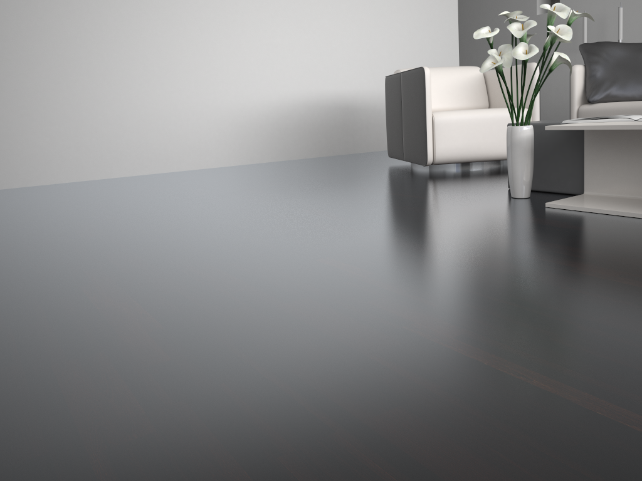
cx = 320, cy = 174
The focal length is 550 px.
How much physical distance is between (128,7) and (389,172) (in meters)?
2.32

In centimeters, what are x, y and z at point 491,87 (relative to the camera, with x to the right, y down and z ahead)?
(123, -63, 397)

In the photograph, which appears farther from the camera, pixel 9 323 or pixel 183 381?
pixel 9 323

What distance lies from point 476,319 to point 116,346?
0.67 meters

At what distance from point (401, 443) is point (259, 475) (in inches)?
6.9

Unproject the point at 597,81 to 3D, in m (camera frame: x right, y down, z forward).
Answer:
(1.93, -0.65, 3.85)

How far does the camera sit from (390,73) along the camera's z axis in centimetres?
558

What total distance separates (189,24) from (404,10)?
232cm

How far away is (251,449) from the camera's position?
68cm

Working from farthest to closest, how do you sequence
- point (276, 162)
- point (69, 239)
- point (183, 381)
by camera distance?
point (276, 162) > point (69, 239) > point (183, 381)

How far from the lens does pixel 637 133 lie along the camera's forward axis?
6.93 feet

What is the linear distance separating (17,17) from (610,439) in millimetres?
4147

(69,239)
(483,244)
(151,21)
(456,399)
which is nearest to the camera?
(456,399)

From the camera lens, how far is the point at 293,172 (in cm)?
391

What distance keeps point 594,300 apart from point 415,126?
8.11 feet

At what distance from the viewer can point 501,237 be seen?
170cm

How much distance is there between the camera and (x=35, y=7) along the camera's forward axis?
3.80m

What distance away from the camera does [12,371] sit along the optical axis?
36.5 inches

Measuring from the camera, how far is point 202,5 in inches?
175

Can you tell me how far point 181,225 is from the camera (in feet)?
7.06

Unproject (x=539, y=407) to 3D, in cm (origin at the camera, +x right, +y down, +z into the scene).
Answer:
(29, 31, 74)

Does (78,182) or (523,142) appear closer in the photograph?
(523,142)
